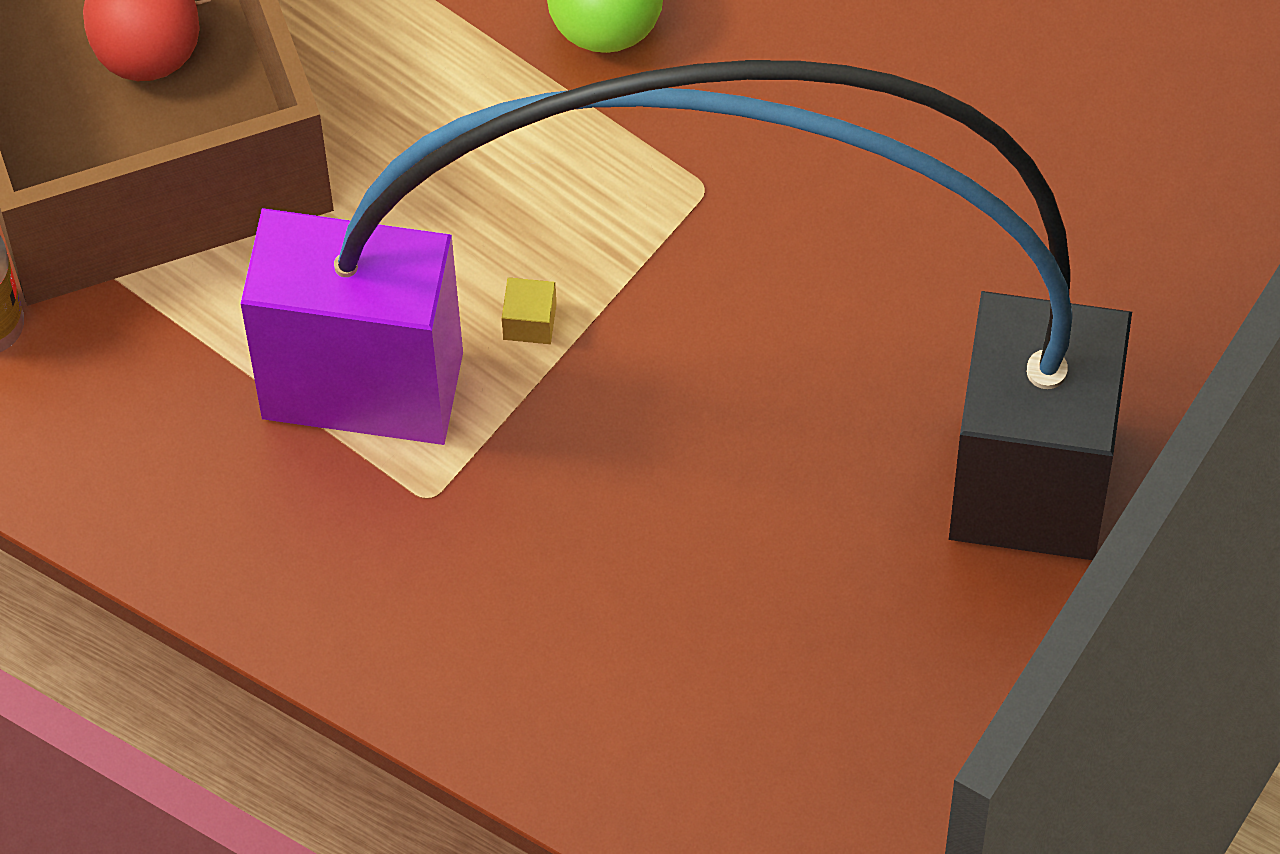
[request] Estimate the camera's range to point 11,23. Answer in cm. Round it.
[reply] Approx. 304 cm.
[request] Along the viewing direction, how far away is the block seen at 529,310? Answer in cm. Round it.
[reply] Approx. 292 cm.
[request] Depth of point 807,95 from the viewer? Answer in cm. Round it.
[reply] Approx. 302 cm.
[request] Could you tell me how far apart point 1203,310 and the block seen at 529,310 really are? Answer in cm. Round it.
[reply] Approx. 42 cm.
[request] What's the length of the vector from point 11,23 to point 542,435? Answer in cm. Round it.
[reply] Approx. 45 cm.
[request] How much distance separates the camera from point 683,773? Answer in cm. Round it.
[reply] Approx. 281 cm.
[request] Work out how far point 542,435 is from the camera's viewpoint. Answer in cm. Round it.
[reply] Approx. 291 cm.
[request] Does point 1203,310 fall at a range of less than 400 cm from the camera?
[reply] Yep.
